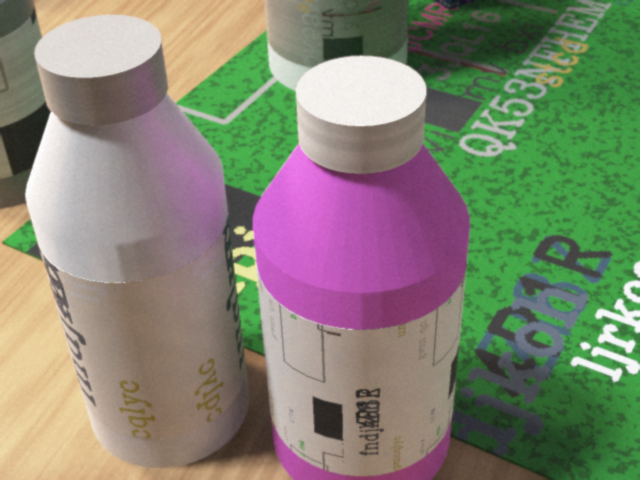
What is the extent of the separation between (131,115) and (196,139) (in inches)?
0.98

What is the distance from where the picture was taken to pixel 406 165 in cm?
22.4

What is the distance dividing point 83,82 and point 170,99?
30mm

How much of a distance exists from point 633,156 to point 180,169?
0.239 metres

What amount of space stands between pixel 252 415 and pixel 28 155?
0.502ft

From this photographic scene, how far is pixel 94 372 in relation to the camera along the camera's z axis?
273 mm

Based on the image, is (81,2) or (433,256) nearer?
(433,256)

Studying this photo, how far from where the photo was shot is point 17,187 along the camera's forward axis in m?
0.393

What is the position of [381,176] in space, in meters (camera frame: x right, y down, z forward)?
(0.014, -0.015, 0.221)

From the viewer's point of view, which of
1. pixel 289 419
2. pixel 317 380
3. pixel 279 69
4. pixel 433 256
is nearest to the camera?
pixel 433 256

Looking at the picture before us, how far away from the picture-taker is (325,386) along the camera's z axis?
0.250m

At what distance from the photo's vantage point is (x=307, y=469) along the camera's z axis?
0.917ft

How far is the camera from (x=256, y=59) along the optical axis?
1.573ft

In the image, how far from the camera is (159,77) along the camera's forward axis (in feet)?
0.755

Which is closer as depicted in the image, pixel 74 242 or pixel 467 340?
pixel 74 242

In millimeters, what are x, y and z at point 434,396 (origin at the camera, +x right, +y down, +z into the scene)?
(31, 43, 262)

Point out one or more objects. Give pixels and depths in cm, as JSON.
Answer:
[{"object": "bottle", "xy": [137, 246], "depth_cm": 23.8}]

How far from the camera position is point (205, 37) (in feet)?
1.643
